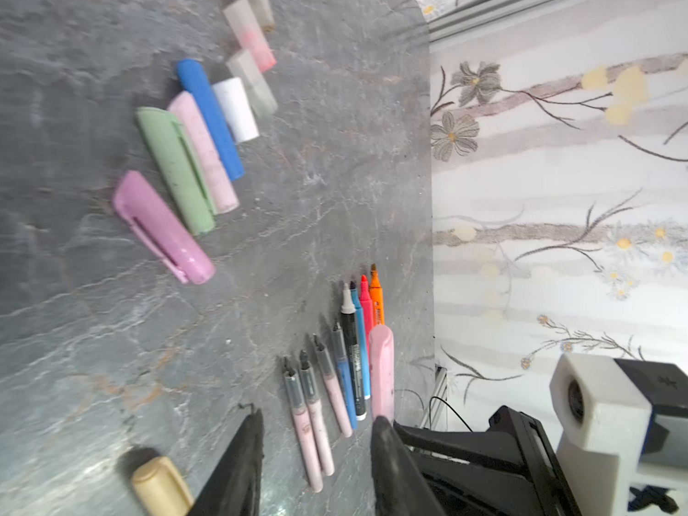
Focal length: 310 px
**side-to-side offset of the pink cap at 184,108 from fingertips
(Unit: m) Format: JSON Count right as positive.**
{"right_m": -0.063}

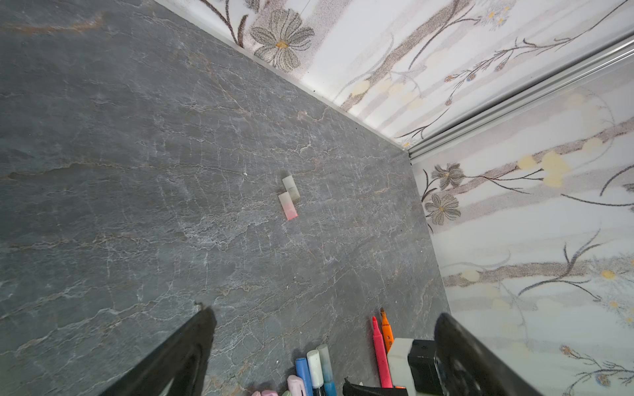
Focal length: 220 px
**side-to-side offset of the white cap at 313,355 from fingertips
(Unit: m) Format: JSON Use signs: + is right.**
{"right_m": -0.010}

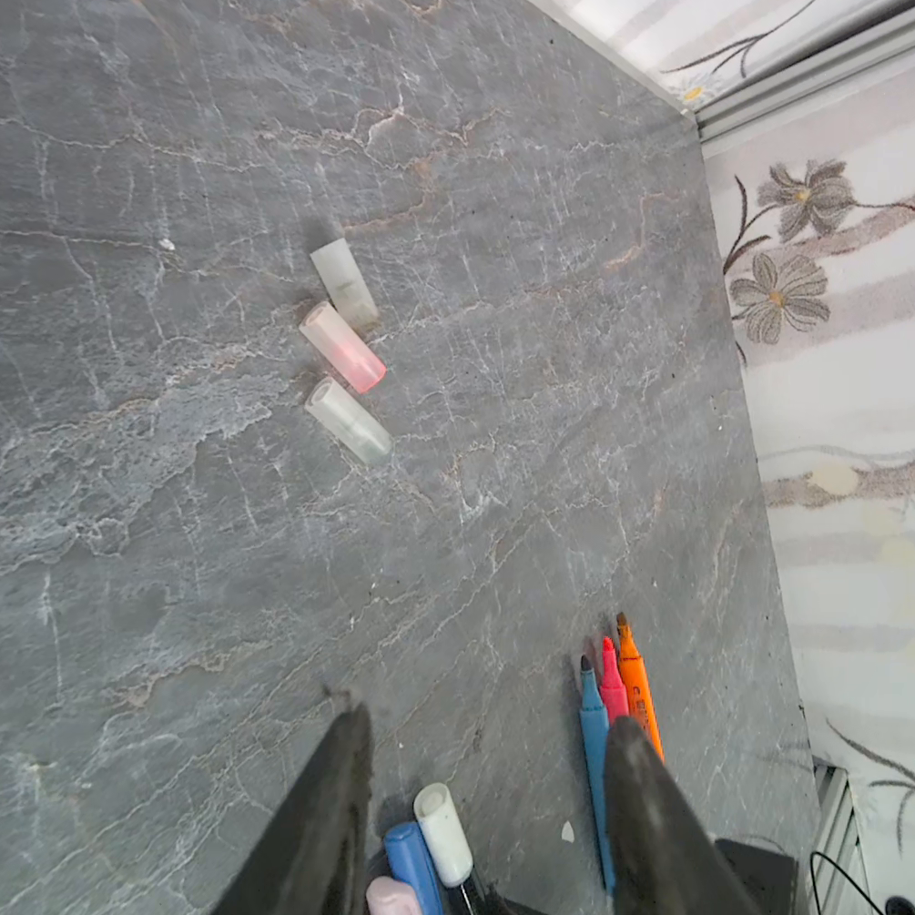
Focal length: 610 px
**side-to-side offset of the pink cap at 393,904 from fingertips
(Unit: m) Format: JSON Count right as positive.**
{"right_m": -0.033}

